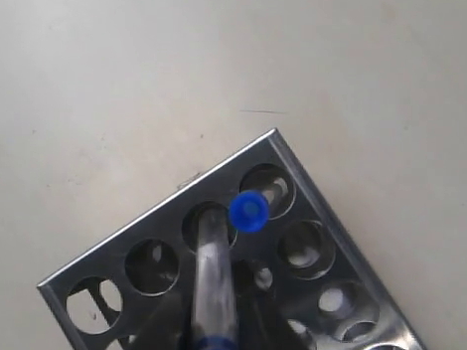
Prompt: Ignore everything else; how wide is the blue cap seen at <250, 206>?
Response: 1.2 cm.

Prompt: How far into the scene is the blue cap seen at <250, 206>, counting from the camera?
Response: 14.8 cm.

